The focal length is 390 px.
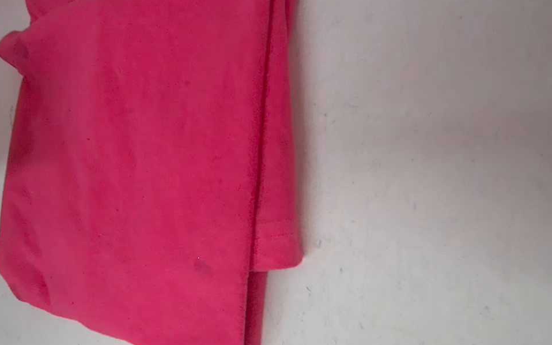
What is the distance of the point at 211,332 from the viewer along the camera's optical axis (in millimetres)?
204

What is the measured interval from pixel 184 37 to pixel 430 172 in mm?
155

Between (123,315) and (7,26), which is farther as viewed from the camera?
(7,26)

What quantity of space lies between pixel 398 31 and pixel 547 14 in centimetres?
5.6

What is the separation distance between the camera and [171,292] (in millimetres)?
219

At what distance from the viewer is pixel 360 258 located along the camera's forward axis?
190 millimetres

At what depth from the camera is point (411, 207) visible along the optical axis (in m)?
0.183

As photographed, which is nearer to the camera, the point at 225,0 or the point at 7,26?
the point at 225,0

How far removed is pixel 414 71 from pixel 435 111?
0.068 feet

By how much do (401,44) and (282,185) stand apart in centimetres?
8.3

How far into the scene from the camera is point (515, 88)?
17.3 centimetres

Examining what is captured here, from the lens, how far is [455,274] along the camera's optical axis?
0.171 m

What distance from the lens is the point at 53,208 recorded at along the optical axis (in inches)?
11.11

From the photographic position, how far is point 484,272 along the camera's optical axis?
0.167 meters

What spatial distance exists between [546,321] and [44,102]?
34.5 centimetres

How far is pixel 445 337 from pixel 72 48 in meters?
0.290

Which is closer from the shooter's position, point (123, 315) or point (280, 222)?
point (280, 222)

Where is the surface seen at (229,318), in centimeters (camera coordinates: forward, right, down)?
(19.9, -2.6, 7.4)

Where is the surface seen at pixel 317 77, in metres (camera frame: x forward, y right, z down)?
(0.216, 0.020, -0.046)

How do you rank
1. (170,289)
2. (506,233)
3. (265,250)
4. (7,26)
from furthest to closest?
1. (7,26)
2. (170,289)
3. (265,250)
4. (506,233)

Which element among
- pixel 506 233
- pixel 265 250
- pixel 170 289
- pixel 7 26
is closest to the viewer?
pixel 506 233

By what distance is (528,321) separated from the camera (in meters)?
0.158

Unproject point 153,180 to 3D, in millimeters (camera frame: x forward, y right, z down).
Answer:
(235, -77, 6)
